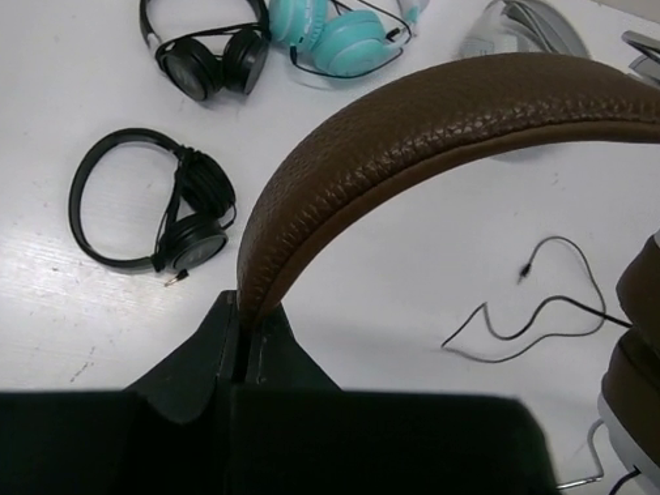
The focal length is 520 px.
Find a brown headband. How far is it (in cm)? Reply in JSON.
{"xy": [451, 115], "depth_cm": 9.4}
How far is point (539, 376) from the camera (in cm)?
62.8
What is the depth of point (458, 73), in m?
0.099
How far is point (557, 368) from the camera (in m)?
0.636
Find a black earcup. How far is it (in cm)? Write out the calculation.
Pixel: (245, 52)
Edge pixels: (233, 90), (253, 28)
Apparent size = √((253 − 233)² + (90 − 28)²) = 65 px
Actual size ≈ 6.9 cm
Distance = focal length × actual size / apparent size = 520 × 6.9 / 65 = 55.2 cm
